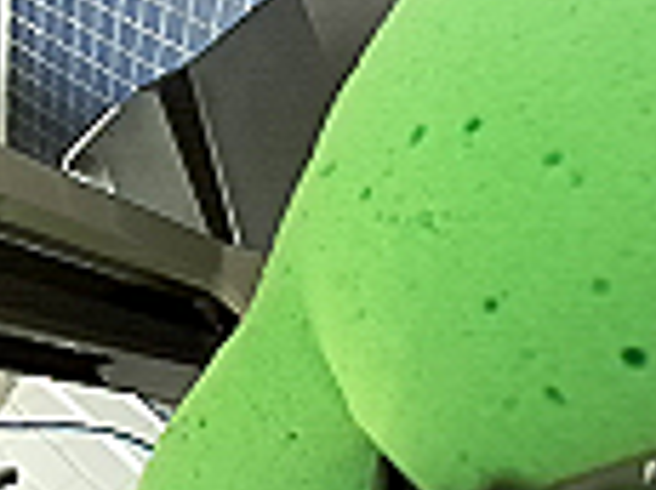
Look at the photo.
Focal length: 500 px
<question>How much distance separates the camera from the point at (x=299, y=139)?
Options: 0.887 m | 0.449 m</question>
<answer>0.449 m</answer>
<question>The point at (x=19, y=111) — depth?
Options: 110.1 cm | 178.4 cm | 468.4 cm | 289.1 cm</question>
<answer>110.1 cm</answer>
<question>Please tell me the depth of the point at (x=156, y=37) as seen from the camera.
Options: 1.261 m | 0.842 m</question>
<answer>0.842 m</answer>
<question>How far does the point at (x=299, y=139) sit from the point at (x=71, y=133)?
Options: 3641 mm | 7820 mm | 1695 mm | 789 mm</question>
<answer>789 mm</answer>
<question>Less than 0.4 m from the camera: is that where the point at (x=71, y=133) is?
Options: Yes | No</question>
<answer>No</answer>
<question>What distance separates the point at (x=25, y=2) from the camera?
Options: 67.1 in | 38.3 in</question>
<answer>38.3 in</answer>
